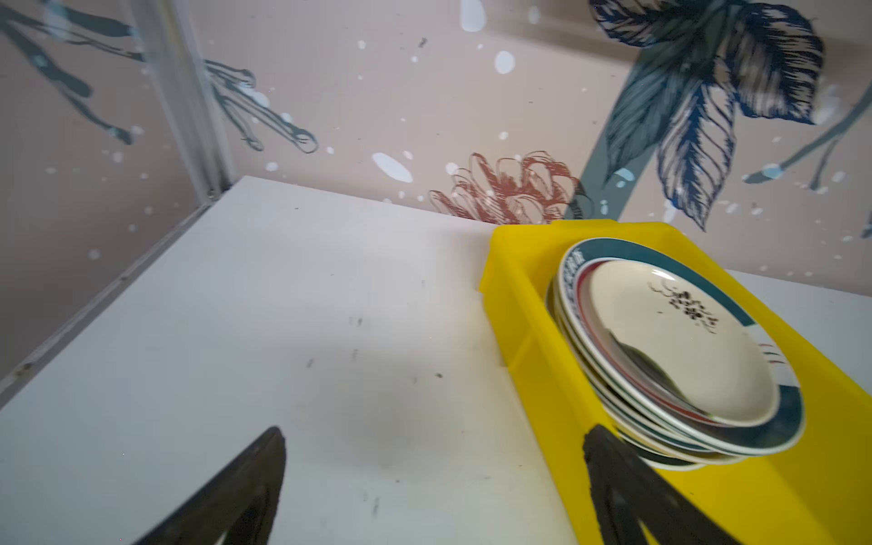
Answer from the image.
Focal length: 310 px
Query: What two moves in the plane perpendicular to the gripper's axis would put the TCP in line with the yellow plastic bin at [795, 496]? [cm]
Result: right 30.8 cm; down 19.1 cm
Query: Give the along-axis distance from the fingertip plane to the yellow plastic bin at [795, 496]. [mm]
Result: 84 mm
